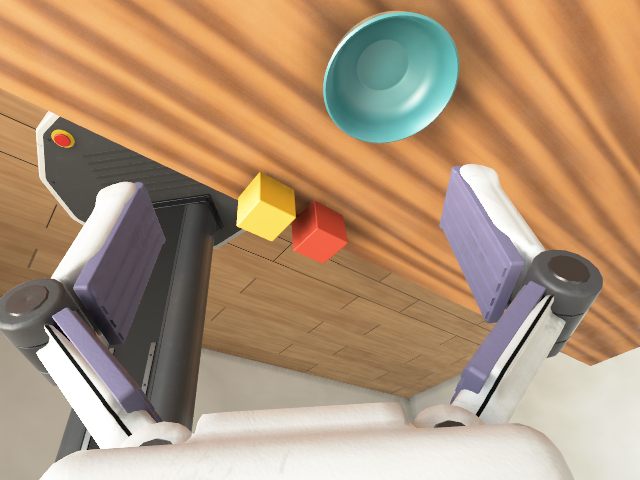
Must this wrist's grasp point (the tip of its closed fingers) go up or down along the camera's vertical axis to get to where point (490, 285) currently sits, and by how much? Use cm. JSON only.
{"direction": "down", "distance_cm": 2.5}

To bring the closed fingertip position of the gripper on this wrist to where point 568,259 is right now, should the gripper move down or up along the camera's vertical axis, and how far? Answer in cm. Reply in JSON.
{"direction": "down", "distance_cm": 1.7}

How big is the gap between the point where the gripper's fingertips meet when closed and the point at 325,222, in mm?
361

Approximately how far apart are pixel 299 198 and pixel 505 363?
17.37 inches

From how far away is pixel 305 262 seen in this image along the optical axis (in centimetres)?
175.5

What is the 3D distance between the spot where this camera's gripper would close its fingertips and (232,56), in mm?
291

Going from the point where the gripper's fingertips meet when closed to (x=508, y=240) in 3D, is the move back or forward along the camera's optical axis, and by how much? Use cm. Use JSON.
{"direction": "back", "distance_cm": 3.4}

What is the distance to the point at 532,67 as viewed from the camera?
15.90 inches

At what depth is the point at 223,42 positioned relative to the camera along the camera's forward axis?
36.0cm

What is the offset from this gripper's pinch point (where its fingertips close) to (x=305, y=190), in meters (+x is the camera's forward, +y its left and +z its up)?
(0.362, 0.012, 0.049)

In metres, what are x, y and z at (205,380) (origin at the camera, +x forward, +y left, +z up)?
(2.137, 0.605, -0.742)

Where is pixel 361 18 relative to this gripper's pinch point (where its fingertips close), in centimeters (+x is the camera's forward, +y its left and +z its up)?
(22.0, -4.3, 18.2)

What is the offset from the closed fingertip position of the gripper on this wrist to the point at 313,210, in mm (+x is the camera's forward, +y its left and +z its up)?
(365, 2, 24)

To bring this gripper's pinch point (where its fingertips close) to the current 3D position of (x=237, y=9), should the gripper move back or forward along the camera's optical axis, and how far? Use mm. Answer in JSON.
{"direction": "forward", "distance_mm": 206}

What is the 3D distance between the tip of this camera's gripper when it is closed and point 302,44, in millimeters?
285

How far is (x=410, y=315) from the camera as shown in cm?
217.2

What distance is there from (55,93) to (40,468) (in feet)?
5.600

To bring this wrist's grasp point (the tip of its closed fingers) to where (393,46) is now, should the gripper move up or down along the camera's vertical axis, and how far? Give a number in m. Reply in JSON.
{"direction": "up", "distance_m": 0.164}

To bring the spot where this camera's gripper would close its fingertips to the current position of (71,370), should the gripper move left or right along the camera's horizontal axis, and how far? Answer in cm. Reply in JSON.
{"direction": "left", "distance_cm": 4.5}

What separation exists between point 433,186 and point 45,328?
479 millimetres
